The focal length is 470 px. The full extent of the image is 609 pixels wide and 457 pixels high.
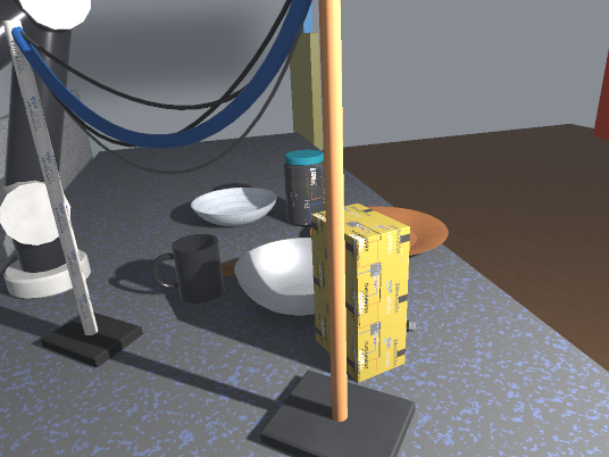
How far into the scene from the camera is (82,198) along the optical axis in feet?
4.060

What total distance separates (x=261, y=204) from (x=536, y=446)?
0.745 meters

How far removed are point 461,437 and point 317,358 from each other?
18.3cm

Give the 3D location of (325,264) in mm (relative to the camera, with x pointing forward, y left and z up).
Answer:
(532, -24, -40)

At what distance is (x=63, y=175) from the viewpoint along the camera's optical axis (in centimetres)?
139.7

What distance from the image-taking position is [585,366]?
1.759 feet

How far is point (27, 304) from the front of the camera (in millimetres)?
723

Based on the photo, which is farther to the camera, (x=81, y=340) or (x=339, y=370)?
(x=81, y=340)

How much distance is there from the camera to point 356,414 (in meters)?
0.462

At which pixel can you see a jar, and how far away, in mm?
[303,185], 932 mm

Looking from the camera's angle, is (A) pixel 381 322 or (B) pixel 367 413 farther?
(A) pixel 381 322

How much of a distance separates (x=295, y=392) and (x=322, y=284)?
0.409ft

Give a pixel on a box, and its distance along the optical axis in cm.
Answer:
(366, 289), 48.7 cm

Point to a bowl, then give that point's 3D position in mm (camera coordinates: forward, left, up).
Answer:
(234,205), at (1084, 161, 53)

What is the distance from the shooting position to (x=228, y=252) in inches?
34.15

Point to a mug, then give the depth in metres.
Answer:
[193,268], 0.681 metres

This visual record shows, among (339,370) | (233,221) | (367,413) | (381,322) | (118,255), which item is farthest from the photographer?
(233,221)

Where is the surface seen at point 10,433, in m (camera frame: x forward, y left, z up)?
(0.475, 0.301, -0.210)

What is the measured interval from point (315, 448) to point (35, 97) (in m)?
0.457

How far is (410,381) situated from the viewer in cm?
52.5

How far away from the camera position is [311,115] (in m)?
2.217
